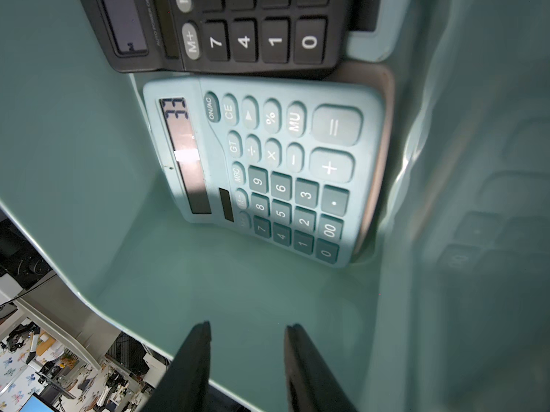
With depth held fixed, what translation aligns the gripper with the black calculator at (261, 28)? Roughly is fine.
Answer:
Go 0.00 metres right and 0.10 metres up.
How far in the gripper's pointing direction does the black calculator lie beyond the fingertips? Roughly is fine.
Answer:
About 0.07 metres, forward only.
